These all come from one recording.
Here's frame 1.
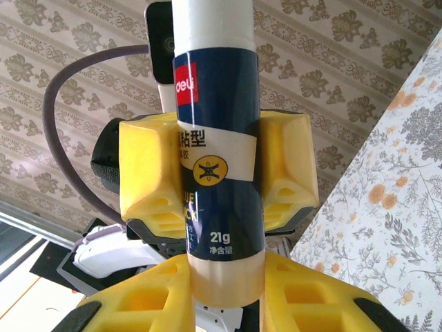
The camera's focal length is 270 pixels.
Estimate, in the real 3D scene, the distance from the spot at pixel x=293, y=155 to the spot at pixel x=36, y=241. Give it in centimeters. Around 466.3 centimeters
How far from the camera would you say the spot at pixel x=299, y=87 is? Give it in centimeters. Around 66.0 centimeters
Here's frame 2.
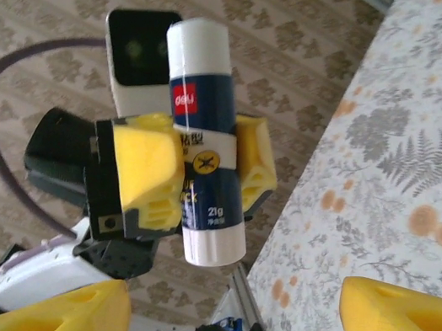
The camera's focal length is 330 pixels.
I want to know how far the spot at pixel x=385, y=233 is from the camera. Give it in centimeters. Around 44.6 centimeters
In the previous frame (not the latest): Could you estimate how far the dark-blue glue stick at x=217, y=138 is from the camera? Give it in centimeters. Around 7.0 centimeters
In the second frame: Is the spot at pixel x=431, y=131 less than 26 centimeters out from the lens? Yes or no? No
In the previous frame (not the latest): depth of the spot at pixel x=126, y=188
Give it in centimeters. Around 8.5 centimeters
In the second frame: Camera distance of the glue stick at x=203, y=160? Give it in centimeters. Around 11.9 centimeters
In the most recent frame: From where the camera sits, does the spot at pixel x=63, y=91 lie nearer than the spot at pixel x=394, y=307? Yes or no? No
